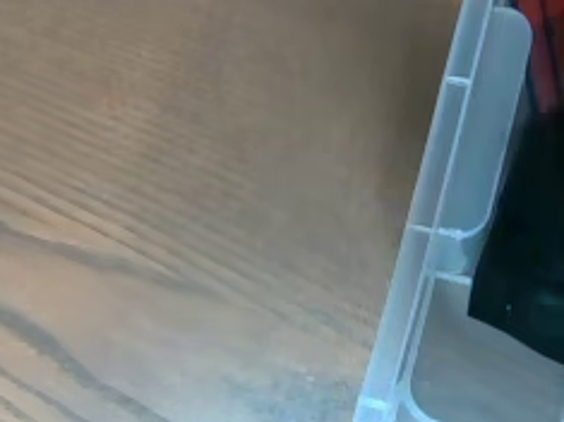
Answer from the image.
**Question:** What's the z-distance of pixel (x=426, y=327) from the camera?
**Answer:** about 37.5 cm

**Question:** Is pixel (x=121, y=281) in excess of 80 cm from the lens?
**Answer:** no

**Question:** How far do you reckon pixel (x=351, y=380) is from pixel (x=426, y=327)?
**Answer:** about 4.4 cm

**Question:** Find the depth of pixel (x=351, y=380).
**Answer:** about 37.6 cm

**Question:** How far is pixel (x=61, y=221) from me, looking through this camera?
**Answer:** about 40.5 cm

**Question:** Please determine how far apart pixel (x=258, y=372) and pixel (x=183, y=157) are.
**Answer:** about 11.6 cm

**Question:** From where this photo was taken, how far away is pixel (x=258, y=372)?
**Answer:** about 38.2 cm

